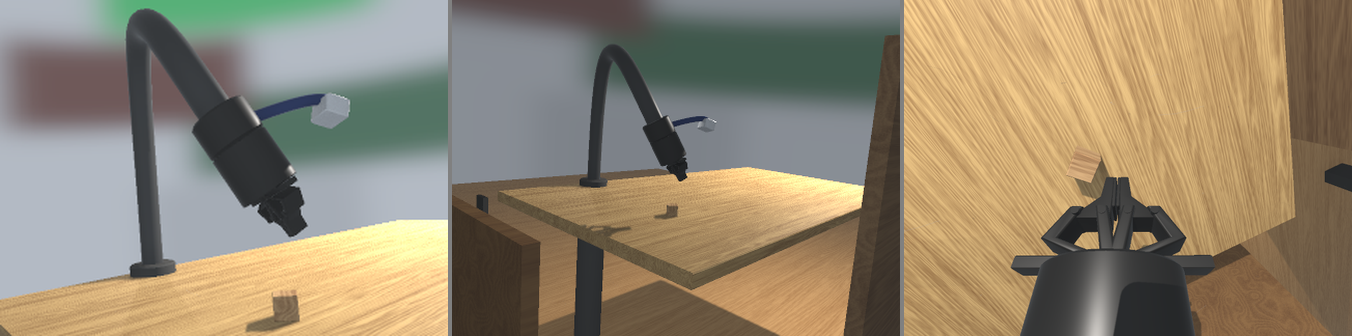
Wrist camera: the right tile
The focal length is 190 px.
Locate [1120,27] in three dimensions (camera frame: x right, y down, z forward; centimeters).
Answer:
(-0.7, -13.7, 18.2)

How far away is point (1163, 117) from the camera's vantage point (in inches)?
8.70

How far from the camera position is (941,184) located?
0.204 metres

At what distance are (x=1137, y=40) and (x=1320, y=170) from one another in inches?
71.40

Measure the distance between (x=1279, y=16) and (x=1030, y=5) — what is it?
258mm

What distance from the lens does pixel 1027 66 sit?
0.180 meters

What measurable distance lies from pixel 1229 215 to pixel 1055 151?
0.264 metres

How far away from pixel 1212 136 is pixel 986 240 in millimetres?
304

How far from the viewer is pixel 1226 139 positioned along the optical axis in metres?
0.246

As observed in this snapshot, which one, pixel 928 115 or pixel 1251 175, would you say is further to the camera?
pixel 1251 175

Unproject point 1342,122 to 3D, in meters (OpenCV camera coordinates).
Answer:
(0.464, -0.098, 0.405)

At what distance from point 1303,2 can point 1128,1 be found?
0.448 metres

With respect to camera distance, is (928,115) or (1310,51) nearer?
(928,115)

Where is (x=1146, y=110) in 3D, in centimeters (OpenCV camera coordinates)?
(2.1, -6.6, 21.4)

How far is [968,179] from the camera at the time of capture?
0.207m

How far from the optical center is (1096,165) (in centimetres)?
19.8

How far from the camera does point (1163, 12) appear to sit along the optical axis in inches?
7.22

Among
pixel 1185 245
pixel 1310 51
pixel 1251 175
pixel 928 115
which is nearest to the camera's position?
pixel 928 115

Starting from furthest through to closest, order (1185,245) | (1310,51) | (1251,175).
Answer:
(1310,51), (1185,245), (1251,175)

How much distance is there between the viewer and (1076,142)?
213 millimetres

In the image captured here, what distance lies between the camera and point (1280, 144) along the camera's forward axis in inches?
10.39

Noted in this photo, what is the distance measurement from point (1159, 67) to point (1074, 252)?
0.196 m
